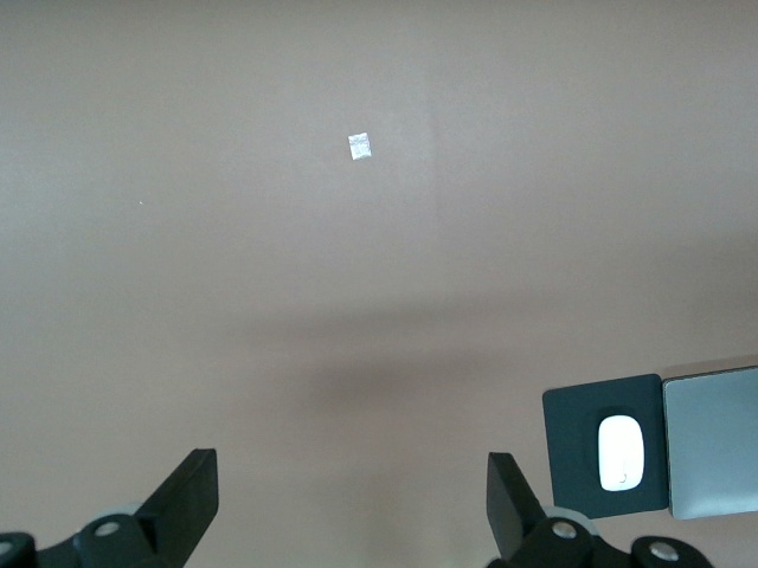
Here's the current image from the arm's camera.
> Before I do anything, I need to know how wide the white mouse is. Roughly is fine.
It measures about 6 cm.
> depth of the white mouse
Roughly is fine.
It's about 62 cm away.
